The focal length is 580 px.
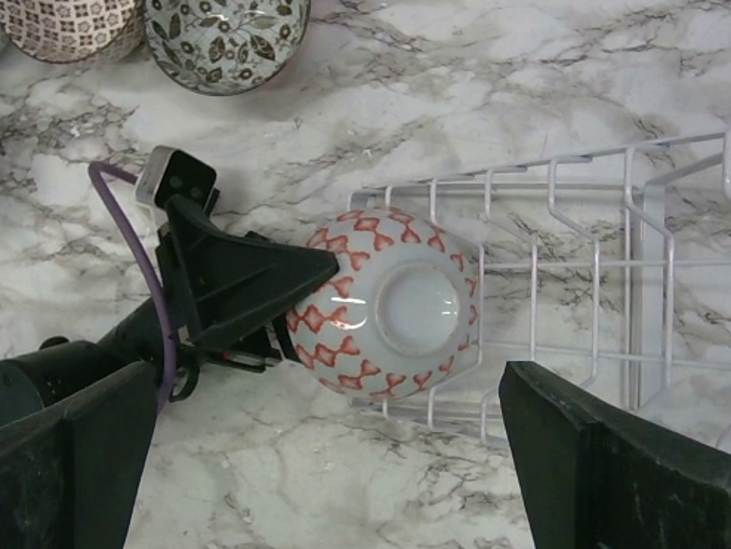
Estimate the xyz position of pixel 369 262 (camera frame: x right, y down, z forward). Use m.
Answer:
(0.002, -0.006, 0.298)

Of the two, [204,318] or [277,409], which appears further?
[277,409]

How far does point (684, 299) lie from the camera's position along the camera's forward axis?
0.393m

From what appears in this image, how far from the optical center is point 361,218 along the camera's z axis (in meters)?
0.321

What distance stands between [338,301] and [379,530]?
21.9 centimetres

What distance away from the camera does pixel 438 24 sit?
42.2cm

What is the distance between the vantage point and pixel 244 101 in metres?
0.443

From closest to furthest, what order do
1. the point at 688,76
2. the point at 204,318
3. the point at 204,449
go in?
the point at 204,318
the point at 688,76
the point at 204,449

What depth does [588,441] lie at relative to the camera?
0.315 feet

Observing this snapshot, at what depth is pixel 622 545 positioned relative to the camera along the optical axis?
0.084 meters

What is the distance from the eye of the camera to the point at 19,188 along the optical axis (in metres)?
0.473

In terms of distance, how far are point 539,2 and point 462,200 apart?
146 millimetres

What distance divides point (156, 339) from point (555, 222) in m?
0.275

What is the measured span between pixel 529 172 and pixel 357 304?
186 mm

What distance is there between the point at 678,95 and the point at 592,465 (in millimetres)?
378

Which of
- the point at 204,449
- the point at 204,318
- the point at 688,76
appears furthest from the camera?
the point at 204,449

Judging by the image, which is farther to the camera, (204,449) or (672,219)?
(204,449)

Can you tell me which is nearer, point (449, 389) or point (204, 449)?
point (449, 389)

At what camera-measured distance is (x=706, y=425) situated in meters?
0.389

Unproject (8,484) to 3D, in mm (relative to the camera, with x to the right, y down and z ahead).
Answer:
(-53, 31, 83)

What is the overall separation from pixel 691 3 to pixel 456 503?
0.378 meters

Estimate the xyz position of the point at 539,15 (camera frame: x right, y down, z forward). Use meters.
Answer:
(0.120, -0.179, 0.411)

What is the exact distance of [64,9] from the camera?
447mm
